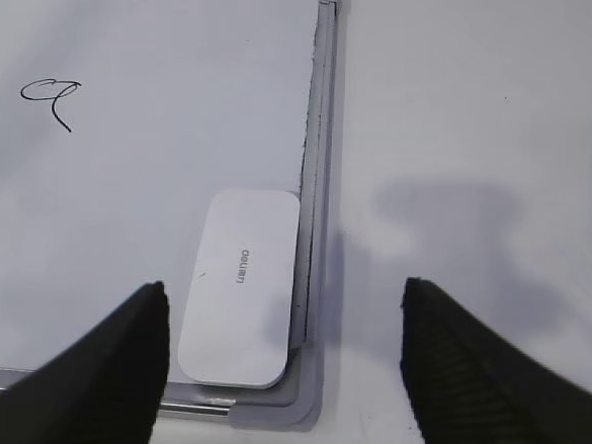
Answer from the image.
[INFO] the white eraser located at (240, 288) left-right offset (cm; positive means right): -2.3
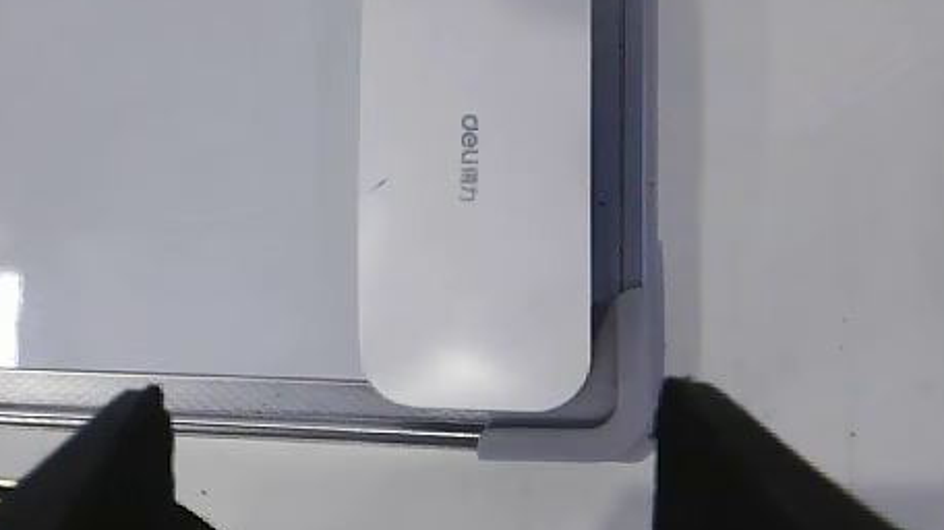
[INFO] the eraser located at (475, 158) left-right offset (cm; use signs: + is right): 2.1
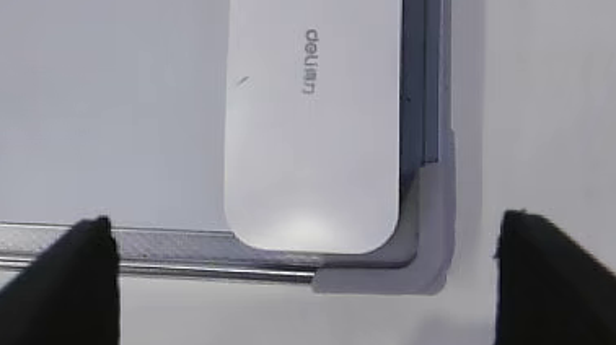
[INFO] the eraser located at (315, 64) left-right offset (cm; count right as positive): 0.7
